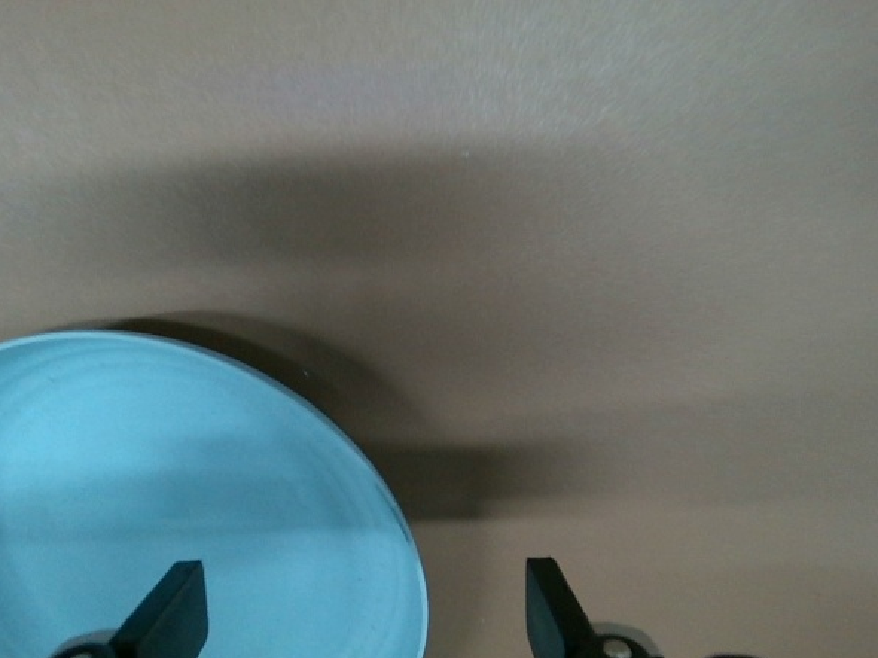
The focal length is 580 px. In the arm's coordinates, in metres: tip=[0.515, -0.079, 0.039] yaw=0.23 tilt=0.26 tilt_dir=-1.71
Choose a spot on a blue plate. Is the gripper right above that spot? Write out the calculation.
Blue plate: at (95, 460)
Spot straight below the gripper: (383, 493)
Offset right in the image ≈ -0.109 m
Offset up in the image ≈ 0.004 m
Image right, in the arm's axes = (cos(yaw), sin(yaw)) = (cos(0.23), sin(0.23)) = (0.974, 0.228)
Image up, in the arm's axes = (-sin(yaw), cos(yaw)) = (-0.228, 0.974)
Move = offset right × image right + offset up × image up = -0.109 × (0.974, 0.228) + 0.004 × (-0.228, 0.974) = (-0.107, -0.021) m
Target = tip + move = (0.515, -0.079) + (-0.107, -0.021) = (0.408, -0.100) m
Distance to move = √((-0.107)² + (-0.021)²) = 0.109 m
Lined up (within 0.02 m)? 0.109 ≥ 0.02, so no
